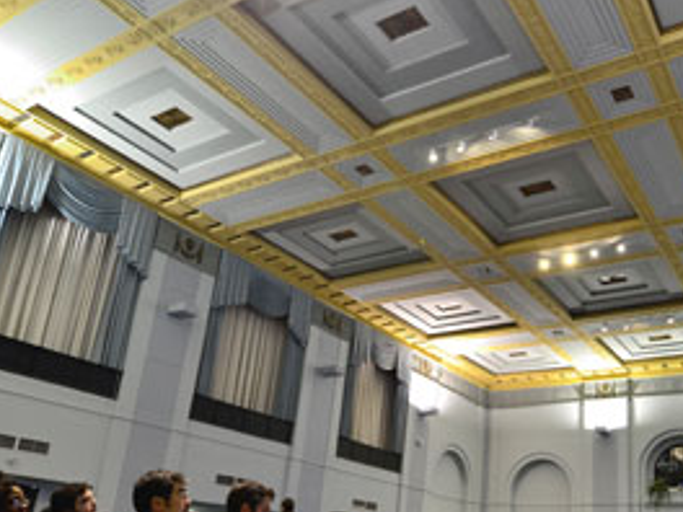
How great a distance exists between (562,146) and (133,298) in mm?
6002

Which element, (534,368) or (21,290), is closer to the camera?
(21,290)

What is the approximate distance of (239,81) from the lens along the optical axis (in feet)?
25.3

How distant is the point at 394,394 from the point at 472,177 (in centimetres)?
636

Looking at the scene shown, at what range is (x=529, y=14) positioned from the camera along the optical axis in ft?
20.4

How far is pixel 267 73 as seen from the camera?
7.53 m

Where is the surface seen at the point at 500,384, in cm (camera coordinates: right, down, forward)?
(391, 313, 1612)

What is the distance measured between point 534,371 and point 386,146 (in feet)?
29.1

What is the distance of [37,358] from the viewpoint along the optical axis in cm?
888

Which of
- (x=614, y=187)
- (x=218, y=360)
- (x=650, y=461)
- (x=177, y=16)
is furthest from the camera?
(x=650, y=461)

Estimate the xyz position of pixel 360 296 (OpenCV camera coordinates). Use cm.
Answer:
(41, 74, 1237)

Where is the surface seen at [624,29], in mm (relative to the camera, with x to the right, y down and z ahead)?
(2599, -2057, 6167)

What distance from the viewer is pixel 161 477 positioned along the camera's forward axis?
2629mm

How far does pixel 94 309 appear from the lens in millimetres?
9672

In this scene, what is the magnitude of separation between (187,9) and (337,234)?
4.33 m

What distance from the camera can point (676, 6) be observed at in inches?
233

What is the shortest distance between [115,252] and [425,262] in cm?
435

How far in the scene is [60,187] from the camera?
9.32m

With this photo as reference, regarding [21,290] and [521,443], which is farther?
[521,443]

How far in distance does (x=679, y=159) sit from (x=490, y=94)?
242 centimetres

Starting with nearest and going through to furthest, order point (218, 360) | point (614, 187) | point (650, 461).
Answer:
point (614, 187), point (218, 360), point (650, 461)

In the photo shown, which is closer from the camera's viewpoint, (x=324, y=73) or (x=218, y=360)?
(x=324, y=73)

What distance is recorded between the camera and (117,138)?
29.7 ft
